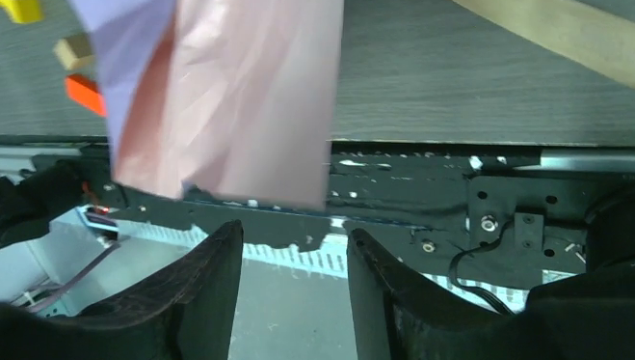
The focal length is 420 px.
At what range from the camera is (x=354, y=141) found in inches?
12.90

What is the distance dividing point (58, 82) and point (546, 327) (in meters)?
0.574

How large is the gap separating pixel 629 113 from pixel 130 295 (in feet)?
0.862

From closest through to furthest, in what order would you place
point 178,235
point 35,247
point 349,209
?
point 349,209, point 178,235, point 35,247

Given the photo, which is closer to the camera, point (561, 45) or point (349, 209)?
point (561, 45)

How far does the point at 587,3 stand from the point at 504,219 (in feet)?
0.448

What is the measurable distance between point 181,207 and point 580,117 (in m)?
0.388

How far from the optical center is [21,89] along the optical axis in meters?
0.534

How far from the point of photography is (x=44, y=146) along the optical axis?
574 millimetres

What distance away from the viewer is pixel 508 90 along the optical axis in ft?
0.836

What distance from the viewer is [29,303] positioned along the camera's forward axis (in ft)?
2.535

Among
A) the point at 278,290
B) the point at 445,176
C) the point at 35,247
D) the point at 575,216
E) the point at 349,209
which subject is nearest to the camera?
the point at 575,216

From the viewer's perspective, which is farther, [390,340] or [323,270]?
[323,270]

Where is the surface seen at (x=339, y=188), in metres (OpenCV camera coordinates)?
(0.018, 0.007, 0.351)

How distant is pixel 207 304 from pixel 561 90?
9.26 inches

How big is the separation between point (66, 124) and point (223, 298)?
0.517m

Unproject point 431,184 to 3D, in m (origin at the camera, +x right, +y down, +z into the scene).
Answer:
(0.083, 0.004, 0.308)

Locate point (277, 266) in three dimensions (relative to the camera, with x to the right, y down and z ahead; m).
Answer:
(-0.042, 0.092, 0.440)

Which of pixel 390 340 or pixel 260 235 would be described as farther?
pixel 260 235

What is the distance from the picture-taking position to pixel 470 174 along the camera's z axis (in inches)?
11.33

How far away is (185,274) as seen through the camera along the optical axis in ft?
0.302

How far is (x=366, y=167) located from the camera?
329 mm

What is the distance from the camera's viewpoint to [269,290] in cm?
46.9
